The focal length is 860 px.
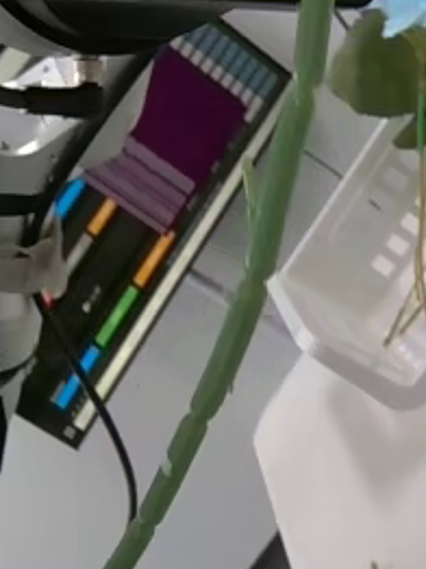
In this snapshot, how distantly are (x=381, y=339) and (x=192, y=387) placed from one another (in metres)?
1.806

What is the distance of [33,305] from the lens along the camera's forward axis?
454mm

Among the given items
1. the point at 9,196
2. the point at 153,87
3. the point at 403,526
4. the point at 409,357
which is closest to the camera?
the point at 9,196

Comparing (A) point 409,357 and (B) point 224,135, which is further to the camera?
(B) point 224,135

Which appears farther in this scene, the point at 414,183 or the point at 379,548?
the point at 414,183

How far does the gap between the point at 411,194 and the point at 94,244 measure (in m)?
1.295

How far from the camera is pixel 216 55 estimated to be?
88.23 inches

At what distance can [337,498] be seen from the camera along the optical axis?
0.720m

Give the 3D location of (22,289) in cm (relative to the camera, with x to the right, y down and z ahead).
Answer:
(-9.2, 0.4, 43.2)

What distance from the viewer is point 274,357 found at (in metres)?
2.580

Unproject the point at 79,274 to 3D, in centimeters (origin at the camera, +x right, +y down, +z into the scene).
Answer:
(-30.4, -1.7, 203.1)

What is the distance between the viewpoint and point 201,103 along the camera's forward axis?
7.228 ft

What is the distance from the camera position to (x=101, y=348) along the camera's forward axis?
2015 mm

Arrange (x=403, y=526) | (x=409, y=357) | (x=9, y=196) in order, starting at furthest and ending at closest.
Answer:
(x=409, y=357), (x=403, y=526), (x=9, y=196)

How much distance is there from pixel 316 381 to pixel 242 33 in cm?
153.0

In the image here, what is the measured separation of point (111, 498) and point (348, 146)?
126.8 cm

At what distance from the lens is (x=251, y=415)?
261.2 cm

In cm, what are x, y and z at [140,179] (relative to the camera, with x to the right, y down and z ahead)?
(-16.9, -24.6, 211.6)

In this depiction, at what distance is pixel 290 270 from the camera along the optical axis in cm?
86.2

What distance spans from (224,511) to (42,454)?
594 mm

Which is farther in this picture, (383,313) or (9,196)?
(383,313)

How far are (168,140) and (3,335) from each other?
1.751 metres

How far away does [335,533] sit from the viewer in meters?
0.685
